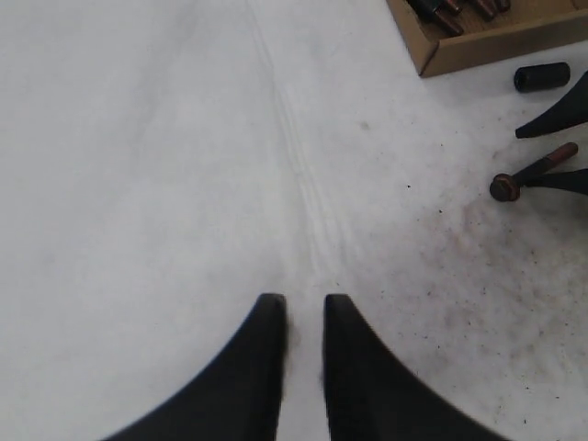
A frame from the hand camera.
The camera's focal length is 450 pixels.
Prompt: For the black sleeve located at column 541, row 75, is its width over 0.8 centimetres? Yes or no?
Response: yes

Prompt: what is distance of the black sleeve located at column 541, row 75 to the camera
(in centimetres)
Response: 33.0 centimetres

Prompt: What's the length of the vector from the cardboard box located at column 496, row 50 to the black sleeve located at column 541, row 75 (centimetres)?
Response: 3.6 centimetres

